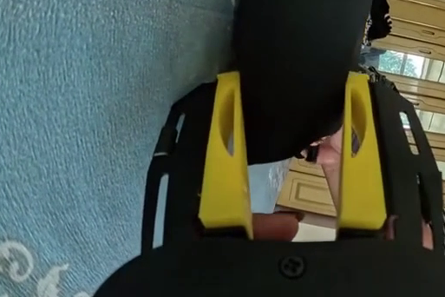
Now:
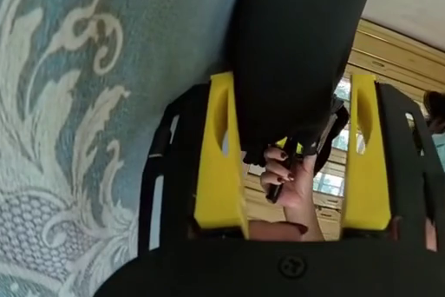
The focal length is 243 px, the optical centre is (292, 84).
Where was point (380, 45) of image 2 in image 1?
[428, 12]
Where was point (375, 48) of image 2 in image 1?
[422, 15]
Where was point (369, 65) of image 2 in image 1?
[419, 34]
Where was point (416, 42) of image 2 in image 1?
out of view
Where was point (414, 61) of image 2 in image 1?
out of view
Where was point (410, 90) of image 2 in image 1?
out of view
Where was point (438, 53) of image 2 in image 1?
out of view
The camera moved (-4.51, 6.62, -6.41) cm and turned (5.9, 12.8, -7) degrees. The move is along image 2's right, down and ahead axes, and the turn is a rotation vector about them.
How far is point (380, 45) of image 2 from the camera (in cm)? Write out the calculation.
Match in image 1: (428, 12)
Lens distortion: too large to triangulate
Depth: about 203.8 cm
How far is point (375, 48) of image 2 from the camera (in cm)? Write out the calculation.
Match in image 1: (422, 15)
Lens distortion: too large to triangulate
Depth: about 203.1 cm
